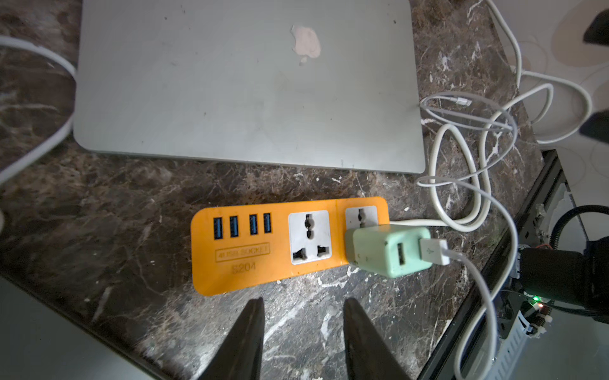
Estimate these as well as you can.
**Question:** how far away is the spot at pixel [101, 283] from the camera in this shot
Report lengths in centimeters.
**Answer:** 12.7 centimeters.

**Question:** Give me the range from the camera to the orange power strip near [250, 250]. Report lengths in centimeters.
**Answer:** 13.7 centimeters.

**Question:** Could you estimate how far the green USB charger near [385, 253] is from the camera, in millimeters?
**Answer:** 128 millimeters.

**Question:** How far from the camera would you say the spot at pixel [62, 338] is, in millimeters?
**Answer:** 109 millimeters.

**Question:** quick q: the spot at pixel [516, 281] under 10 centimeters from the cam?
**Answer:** No.

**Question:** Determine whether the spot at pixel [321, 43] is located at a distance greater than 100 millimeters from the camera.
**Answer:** Yes.

